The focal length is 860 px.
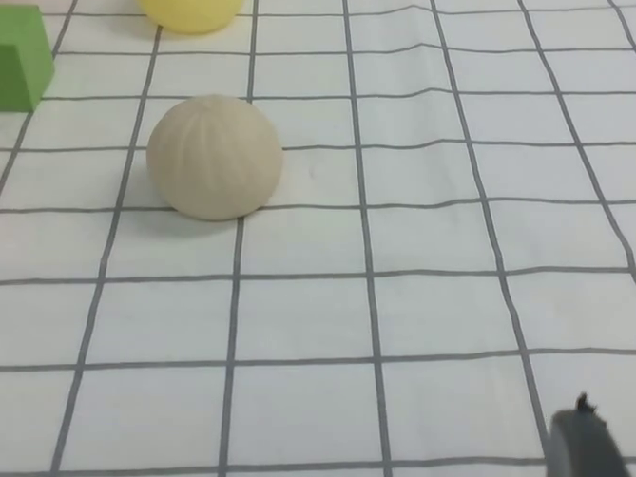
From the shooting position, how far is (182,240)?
0.326m

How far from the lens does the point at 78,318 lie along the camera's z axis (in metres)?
0.296

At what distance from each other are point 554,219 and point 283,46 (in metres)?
0.175

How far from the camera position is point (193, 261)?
316 millimetres

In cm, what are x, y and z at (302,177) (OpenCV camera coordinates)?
(-0.6, -2.5, 35.4)

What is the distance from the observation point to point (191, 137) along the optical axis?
1.033 feet

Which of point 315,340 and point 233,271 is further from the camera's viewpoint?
point 233,271

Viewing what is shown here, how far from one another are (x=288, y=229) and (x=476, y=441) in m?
0.114

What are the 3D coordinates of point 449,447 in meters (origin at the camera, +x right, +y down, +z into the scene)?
(0.039, 0.062, 0.254)

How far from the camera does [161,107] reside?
0.393 metres

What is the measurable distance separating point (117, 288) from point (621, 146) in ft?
0.712

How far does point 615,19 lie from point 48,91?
28.6 centimetres

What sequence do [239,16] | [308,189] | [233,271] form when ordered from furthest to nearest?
[239,16]
[308,189]
[233,271]

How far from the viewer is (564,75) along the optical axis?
1.351ft

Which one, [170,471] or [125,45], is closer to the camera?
[170,471]

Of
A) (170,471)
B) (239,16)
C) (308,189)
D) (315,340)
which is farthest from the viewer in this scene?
(239,16)

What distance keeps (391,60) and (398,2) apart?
0.060m

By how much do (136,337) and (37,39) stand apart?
17.0 cm

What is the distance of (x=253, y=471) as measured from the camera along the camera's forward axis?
249 mm

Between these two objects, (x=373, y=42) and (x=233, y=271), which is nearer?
(x=233, y=271)

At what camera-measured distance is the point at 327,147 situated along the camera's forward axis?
36.9 centimetres

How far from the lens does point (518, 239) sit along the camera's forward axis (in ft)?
1.061

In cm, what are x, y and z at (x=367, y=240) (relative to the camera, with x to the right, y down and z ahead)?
(1.9, 0.1, 32.5)
